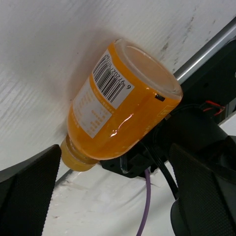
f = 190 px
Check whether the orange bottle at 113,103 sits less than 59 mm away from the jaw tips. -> Yep.
